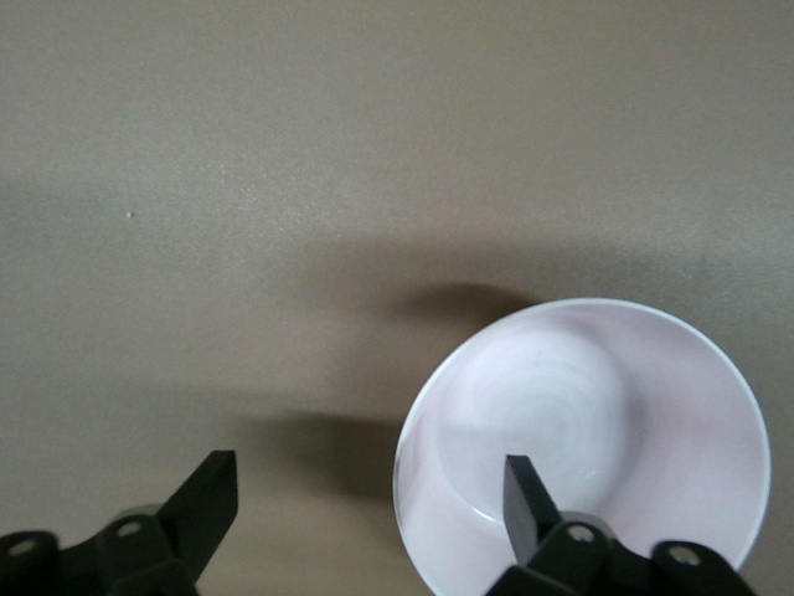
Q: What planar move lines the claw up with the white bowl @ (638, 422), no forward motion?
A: Right 4.1 in, up 0.5 in
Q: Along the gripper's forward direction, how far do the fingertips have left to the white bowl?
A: 1.1 in
